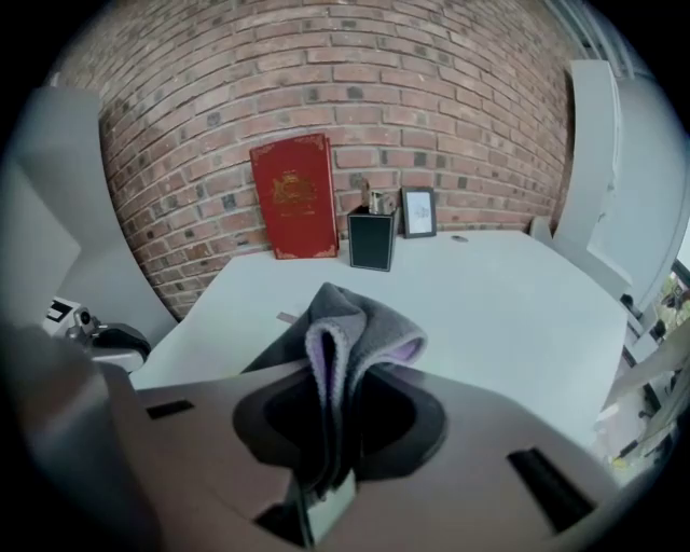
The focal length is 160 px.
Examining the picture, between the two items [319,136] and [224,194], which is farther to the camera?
[224,194]

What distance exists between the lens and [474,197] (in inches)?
19.08

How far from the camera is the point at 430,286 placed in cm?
29.5

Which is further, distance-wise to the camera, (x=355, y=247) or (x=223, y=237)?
(x=223, y=237)

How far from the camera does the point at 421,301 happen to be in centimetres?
26.5

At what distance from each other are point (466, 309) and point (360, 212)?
25.7 cm

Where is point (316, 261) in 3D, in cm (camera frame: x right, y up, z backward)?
(-7.9, 4.0, -39.7)

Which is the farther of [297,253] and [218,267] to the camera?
[218,267]

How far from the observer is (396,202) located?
46.2 cm

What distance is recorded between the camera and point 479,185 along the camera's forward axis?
45.9 centimetres

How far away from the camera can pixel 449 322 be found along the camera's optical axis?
22.2cm

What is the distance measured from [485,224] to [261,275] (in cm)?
85.6

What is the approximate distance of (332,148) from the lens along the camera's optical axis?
35.2 centimetres

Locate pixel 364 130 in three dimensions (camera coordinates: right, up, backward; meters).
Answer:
(0.044, 0.381, -0.336)

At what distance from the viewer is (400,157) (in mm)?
388

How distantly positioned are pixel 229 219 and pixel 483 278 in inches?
26.81

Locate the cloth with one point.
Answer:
(350, 335)

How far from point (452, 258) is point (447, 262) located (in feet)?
0.109
